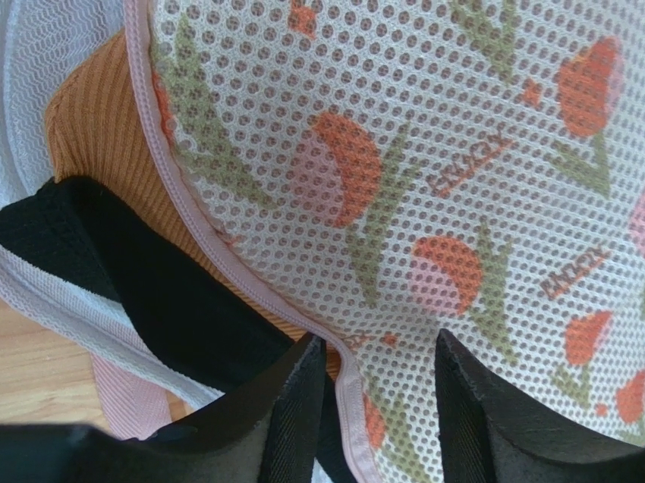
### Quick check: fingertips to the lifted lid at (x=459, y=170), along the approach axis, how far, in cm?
About 2.2 cm.

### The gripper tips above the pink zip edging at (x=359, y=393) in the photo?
Yes.

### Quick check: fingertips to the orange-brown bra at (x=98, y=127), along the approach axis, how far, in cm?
About 1.2 cm.

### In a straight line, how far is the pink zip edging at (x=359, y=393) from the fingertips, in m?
About 0.017 m.

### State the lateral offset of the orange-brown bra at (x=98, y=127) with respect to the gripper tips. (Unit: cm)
Left 6.2 cm.

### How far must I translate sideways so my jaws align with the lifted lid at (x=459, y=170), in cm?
Right 2.1 cm.

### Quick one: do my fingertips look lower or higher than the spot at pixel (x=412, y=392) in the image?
Higher.

